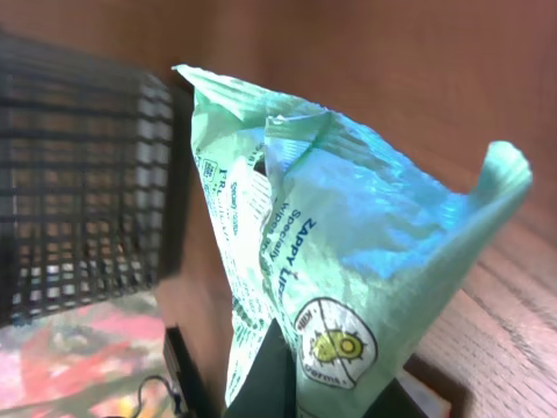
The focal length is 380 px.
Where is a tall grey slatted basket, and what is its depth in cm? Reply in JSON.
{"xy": [71, 157], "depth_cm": 47.7}
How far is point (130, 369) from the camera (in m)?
1.16
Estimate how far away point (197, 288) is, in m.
0.58
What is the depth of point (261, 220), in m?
0.08
